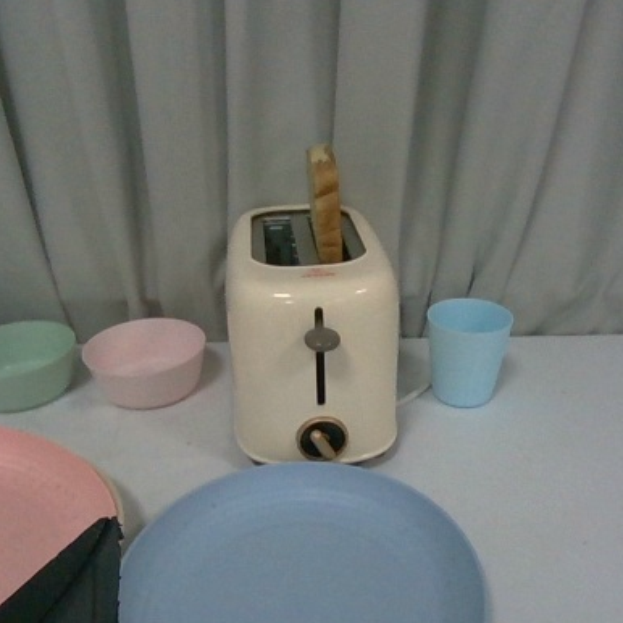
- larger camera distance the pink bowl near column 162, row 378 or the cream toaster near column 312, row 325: the pink bowl
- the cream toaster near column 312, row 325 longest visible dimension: 19 cm
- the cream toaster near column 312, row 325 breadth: 13 cm
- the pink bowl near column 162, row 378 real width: 11 cm
